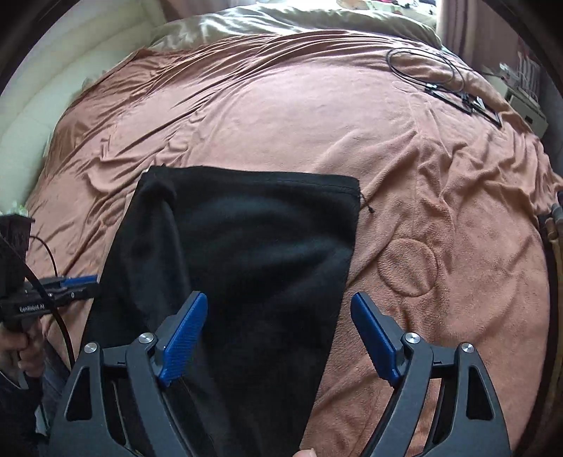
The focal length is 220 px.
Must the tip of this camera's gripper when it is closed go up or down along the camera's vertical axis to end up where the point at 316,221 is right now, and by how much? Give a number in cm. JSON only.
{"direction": "up", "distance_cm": 5.1}

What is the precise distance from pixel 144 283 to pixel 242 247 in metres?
0.094

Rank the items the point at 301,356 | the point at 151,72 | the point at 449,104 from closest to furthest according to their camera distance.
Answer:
the point at 301,356 → the point at 449,104 → the point at 151,72

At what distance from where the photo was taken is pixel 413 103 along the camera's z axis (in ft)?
0.872

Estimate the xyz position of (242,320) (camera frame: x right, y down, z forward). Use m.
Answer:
(-0.025, 0.054, 0.146)

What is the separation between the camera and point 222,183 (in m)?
0.198

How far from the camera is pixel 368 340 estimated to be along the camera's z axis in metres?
0.088

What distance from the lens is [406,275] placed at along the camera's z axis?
0.151 m

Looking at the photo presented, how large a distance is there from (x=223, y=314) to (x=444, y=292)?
168 millimetres

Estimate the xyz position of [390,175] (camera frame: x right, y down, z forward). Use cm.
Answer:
(10.9, -6.5, 19.5)

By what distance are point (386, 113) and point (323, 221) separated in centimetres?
22.5

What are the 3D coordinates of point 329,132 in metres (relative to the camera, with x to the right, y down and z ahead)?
(0.061, -0.133, 0.246)

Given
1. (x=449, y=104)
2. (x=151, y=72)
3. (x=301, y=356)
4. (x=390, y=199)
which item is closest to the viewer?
(x=301, y=356)

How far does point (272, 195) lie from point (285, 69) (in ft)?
1.230

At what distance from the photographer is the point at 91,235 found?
0.233m

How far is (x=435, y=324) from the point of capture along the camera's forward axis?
129 millimetres

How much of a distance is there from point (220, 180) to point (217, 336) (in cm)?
13.6

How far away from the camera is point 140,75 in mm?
532

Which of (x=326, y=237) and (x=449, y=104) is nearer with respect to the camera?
(x=326, y=237)

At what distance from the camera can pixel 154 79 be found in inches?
20.04

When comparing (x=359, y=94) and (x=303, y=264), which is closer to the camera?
(x=303, y=264)

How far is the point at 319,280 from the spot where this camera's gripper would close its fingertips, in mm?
34

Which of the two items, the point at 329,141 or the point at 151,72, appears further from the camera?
the point at 151,72

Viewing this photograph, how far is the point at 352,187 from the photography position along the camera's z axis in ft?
0.558

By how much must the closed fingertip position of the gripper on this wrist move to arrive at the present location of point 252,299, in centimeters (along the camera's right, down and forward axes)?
(-2.0, 0.4, 2.2)

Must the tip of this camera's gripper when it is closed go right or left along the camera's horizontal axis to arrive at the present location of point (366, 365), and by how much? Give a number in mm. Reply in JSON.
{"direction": "right", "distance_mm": 58}

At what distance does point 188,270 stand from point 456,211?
0.810ft
